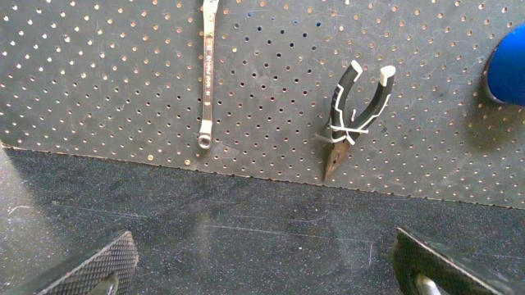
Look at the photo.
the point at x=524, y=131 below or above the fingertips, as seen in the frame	above
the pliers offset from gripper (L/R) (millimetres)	right by 100
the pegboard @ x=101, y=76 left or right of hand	left
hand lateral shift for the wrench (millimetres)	left by 75
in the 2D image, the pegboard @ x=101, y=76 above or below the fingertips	above
